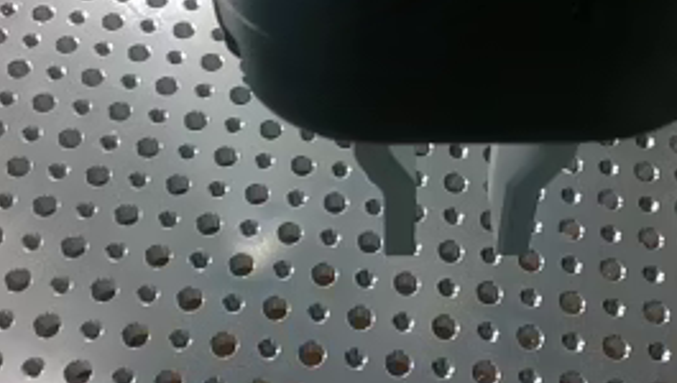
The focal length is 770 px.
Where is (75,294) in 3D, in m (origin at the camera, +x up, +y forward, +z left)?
(-0.034, 0.262, 0.086)

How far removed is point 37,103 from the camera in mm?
305

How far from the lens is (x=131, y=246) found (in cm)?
27.1

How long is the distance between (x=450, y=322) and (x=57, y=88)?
0.172m

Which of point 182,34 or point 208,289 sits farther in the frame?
point 182,34

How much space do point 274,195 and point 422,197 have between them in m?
0.053

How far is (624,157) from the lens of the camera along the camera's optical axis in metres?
0.286

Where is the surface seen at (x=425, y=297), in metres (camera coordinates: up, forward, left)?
(-0.036, 0.259, -0.029)

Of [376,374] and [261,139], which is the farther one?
[261,139]

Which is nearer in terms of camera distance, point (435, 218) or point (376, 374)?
point (376, 374)

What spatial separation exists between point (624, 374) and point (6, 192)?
0.219 m

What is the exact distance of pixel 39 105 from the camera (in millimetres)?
306

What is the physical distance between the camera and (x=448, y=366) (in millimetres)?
249

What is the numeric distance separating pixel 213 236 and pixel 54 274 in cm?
5.3

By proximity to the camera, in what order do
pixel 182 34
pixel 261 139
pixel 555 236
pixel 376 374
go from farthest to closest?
1. pixel 182 34
2. pixel 261 139
3. pixel 555 236
4. pixel 376 374

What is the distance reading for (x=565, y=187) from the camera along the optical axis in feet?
0.920

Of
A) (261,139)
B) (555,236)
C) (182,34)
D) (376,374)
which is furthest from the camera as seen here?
(182,34)

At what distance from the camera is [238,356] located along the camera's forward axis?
250 mm

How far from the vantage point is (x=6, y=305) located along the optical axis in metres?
0.260

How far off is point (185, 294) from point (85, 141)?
7.2 centimetres

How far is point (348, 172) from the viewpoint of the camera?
0.285 meters

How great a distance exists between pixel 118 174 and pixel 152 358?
0.233 ft

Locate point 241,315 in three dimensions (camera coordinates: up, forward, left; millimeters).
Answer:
(-41, 257, 32)
